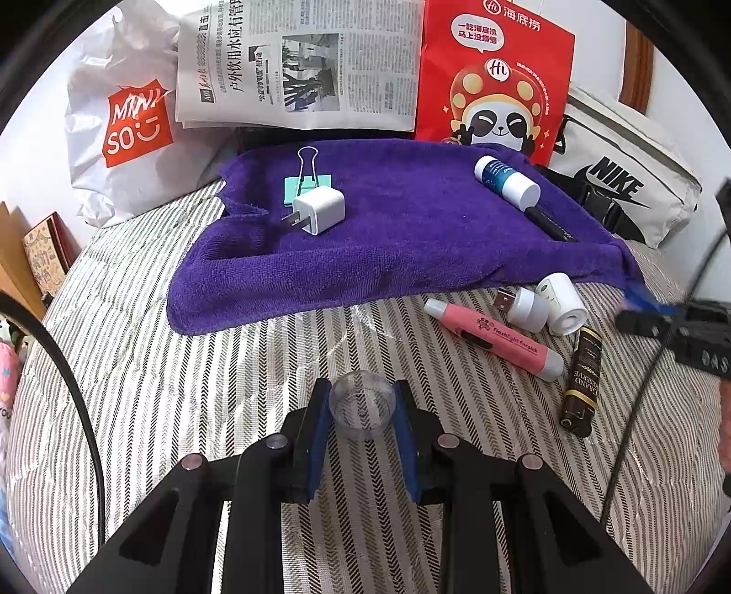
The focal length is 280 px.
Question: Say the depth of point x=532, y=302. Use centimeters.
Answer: 13.9cm.

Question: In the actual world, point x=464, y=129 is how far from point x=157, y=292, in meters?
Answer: 0.371m.

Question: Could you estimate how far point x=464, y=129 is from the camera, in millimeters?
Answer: 277mm.

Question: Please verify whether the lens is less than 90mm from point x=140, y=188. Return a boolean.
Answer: False

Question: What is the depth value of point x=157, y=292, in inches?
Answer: 6.6in.

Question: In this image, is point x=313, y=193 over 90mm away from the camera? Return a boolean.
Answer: True

